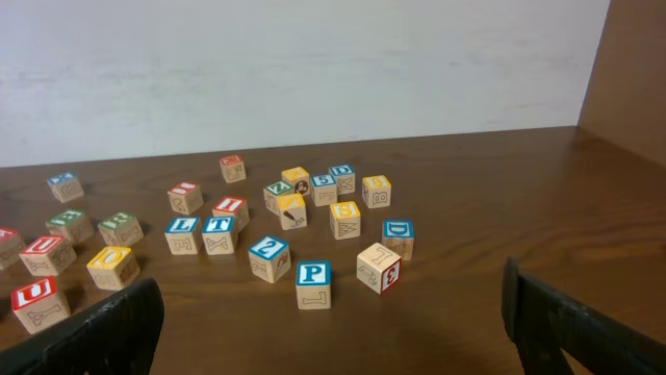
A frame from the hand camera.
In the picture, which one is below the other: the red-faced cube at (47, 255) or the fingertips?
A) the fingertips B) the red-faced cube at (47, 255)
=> A
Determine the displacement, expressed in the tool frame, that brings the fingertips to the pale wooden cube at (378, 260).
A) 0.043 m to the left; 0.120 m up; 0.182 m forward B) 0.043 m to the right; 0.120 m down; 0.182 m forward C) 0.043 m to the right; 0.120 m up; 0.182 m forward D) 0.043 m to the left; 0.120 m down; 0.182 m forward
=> B
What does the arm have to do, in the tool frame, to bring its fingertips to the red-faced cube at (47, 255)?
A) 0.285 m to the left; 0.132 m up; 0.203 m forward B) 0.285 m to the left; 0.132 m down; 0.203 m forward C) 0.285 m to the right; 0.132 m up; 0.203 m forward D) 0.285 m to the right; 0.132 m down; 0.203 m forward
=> B
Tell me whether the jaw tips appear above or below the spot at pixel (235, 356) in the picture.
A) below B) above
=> B
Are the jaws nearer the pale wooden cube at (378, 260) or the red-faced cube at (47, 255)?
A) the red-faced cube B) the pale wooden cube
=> B
